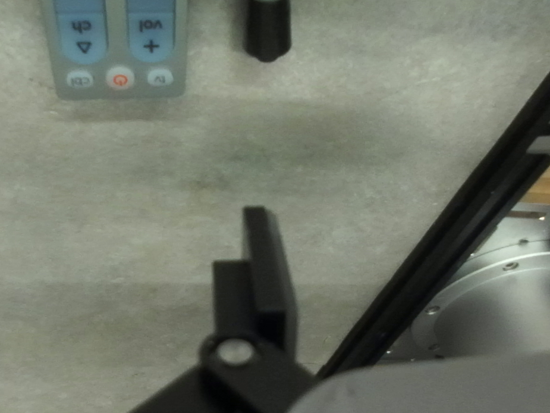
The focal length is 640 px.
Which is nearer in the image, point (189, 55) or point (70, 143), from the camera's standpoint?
point (189, 55)

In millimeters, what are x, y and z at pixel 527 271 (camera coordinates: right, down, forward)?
(155, 40, 409)

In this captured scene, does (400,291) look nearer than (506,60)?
No

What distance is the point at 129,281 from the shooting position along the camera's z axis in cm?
35.6

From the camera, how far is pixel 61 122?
26.1cm

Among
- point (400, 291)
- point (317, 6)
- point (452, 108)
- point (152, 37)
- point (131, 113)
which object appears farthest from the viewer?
point (400, 291)

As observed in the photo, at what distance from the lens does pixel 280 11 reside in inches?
8.82

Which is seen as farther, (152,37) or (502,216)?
(502,216)

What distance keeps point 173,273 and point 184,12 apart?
0.598 ft

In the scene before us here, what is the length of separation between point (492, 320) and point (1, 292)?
0.28 m

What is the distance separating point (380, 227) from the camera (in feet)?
1.17

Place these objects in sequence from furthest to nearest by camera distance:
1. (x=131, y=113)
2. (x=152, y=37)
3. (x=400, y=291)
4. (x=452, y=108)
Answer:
(x=400, y=291) → (x=452, y=108) → (x=131, y=113) → (x=152, y=37)

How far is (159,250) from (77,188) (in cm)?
6.4

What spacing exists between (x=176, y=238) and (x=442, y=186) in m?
0.14

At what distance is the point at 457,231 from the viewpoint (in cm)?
35.4

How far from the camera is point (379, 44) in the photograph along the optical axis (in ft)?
0.86

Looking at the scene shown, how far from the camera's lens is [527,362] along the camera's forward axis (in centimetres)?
8.4

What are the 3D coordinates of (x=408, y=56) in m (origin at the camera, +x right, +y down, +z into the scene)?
(0.054, -0.061, 0.268)

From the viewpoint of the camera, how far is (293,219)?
0.34 metres

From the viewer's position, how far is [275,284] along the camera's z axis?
0.12m

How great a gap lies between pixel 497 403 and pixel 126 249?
10.84 inches

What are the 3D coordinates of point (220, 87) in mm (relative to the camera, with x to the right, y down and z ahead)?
(-23, -49, 263)

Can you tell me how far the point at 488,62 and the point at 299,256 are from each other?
145 mm
